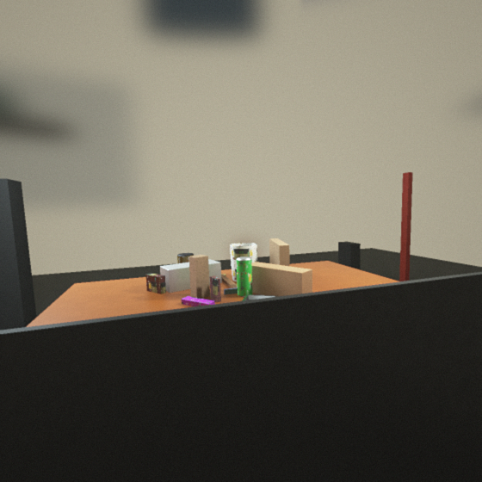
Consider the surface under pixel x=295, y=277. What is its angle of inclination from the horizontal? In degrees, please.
90
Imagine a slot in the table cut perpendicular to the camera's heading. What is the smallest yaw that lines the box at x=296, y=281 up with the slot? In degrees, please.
43
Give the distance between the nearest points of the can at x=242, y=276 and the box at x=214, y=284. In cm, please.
7.4
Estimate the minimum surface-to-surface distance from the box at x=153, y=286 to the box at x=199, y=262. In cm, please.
12.0
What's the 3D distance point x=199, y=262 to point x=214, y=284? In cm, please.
9.8
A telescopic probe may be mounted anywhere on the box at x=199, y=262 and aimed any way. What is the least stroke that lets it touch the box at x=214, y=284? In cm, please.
2.7
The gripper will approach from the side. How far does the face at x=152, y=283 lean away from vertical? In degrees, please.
0
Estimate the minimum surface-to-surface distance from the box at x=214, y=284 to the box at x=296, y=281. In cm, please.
12.5
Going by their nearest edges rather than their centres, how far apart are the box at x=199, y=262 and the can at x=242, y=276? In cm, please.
9.7
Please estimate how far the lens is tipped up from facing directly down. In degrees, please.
84
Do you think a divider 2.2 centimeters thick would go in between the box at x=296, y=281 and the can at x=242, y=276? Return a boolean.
False
